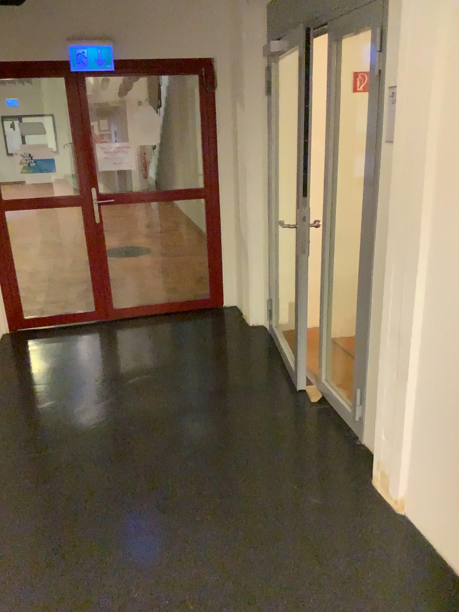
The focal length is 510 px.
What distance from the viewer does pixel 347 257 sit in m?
3.04

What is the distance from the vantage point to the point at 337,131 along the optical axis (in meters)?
2.81

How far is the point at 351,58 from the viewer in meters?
2.62

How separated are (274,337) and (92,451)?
178cm

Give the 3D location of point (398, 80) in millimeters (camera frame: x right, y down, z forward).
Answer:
(617, -825, 1876)

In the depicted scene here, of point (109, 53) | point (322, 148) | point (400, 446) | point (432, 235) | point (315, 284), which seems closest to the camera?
point (432, 235)

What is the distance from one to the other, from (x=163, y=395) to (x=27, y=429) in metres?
0.81

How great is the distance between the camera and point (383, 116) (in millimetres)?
2102

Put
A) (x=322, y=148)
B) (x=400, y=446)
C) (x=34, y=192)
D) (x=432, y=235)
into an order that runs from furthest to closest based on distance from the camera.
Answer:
(x=34, y=192)
(x=322, y=148)
(x=400, y=446)
(x=432, y=235)

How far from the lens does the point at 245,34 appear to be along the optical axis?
3.79 m

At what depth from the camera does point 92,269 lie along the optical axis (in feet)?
14.3

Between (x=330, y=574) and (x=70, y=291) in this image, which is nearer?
(x=330, y=574)

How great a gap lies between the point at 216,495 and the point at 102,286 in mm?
2556

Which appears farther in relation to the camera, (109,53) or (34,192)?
(34,192)

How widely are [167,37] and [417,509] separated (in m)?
3.68

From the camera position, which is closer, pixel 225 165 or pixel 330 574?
pixel 330 574

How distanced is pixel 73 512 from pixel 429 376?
1.61 metres

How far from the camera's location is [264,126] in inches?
143

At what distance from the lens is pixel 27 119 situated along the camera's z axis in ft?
12.9

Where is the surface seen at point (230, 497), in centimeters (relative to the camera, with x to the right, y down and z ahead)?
(1, 86, 234)

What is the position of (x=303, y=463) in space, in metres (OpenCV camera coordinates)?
(0.36, 0.78, 2.55)

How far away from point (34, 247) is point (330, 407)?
279 centimetres

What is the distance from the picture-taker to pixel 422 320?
1.86m
